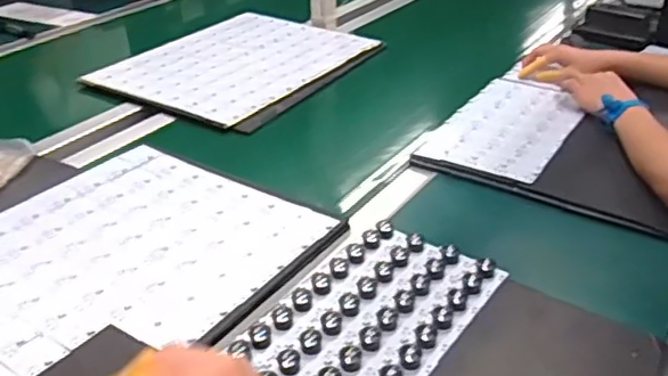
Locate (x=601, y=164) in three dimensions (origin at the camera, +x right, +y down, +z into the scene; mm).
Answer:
(385, -34, 989)

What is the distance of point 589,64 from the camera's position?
1.208 metres

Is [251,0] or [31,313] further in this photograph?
[251,0]

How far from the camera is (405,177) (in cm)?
99.0

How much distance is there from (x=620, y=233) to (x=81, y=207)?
0.668 meters

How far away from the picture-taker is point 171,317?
69.5 centimetres

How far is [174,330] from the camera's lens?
2.231ft

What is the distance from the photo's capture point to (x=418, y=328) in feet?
2.219

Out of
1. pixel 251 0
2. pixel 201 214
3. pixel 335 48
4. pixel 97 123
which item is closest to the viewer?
pixel 201 214

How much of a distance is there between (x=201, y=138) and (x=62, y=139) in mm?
206

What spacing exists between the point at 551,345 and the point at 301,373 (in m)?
0.249

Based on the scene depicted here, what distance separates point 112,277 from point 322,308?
0.759ft

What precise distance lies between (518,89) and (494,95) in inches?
1.73

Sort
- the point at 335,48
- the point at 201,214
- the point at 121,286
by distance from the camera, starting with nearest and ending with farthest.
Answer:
the point at 121,286 → the point at 201,214 → the point at 335,48

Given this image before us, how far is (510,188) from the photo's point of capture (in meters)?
0.919

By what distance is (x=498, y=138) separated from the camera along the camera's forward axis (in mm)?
1023

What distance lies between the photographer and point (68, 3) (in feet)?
6.021

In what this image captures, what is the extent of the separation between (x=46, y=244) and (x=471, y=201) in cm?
54.1

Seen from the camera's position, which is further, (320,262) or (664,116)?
(664,116)

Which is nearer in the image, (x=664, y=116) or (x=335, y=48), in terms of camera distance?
(x=664, y=116)

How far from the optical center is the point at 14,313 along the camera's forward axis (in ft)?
2.287

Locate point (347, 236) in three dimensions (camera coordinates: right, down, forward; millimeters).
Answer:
(16, 58, 826)

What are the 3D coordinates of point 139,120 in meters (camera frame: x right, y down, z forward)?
(-0.312, -0.109, 1.101)
